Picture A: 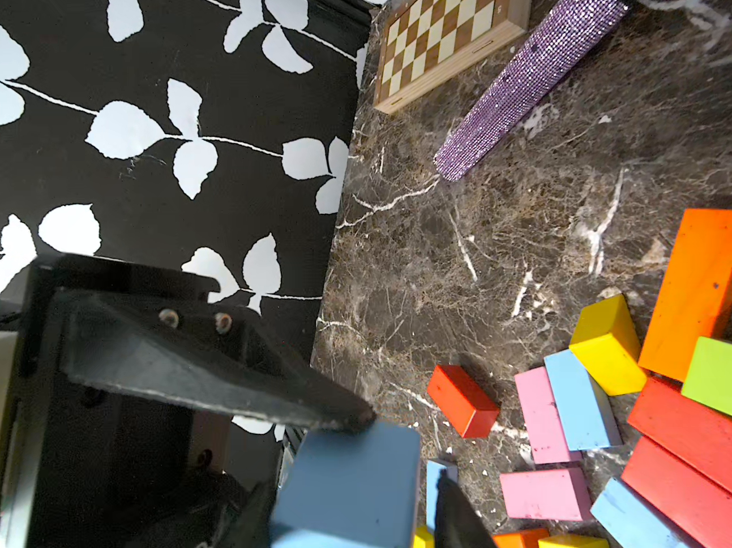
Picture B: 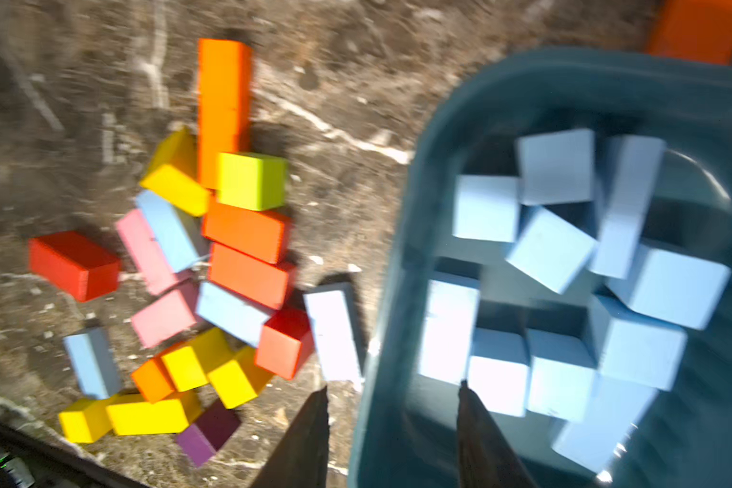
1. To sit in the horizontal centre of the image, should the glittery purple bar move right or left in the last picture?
right
